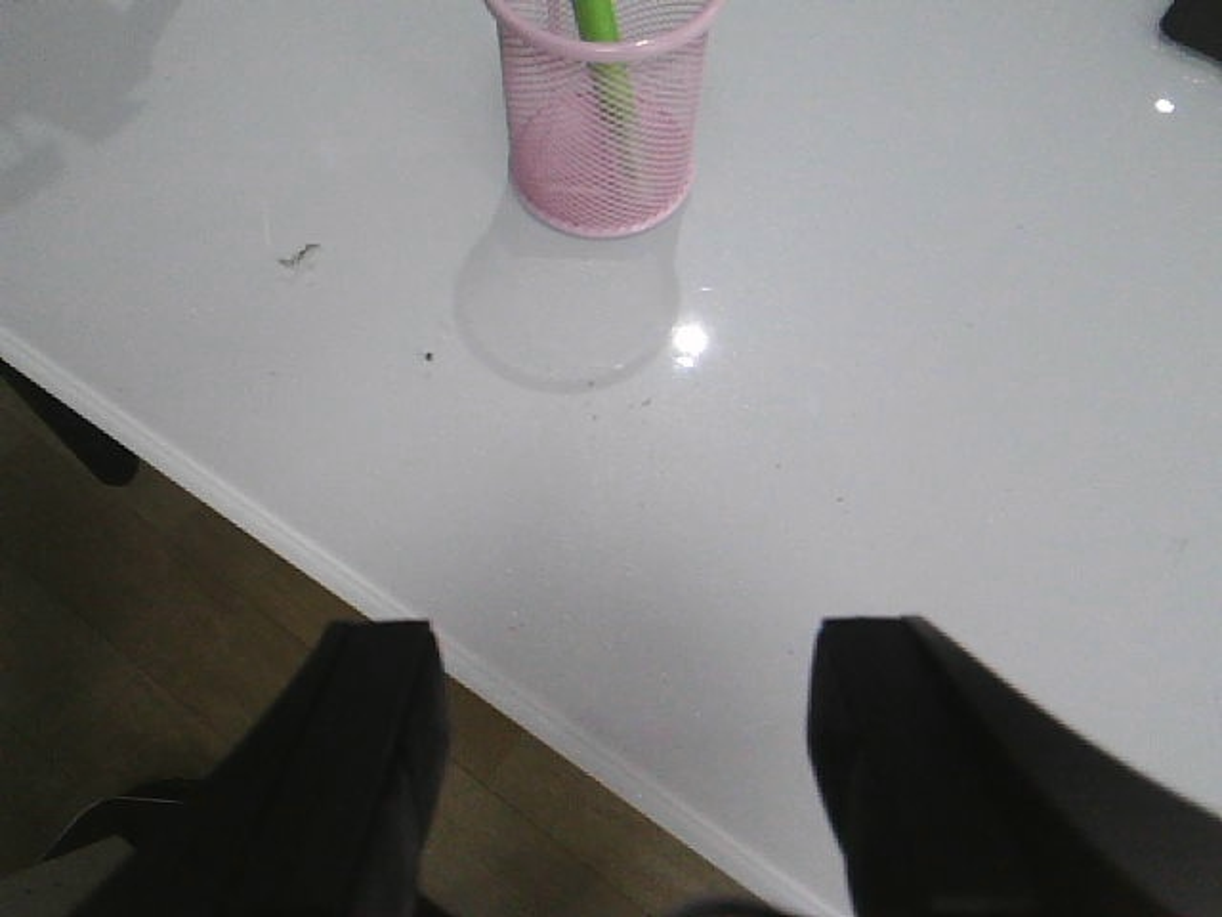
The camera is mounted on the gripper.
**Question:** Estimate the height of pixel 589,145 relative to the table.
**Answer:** 5.2 centimeters.

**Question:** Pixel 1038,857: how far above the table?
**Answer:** 23.5 centimeters.

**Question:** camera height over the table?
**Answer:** 31.7 centimeters.

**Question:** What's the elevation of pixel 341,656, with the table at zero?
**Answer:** 21.5 centimeters.

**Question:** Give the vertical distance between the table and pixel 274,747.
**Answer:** 22.5 centimeters.

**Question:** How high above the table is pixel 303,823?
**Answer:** 23.2 centimeters.

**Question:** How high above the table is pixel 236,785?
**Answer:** 22.9 centimeters.

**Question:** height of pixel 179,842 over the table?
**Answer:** 23.3 centimeters.

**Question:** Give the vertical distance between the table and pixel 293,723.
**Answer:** 22.3 centimeters.

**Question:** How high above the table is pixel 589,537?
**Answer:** 0.0 centimeters.

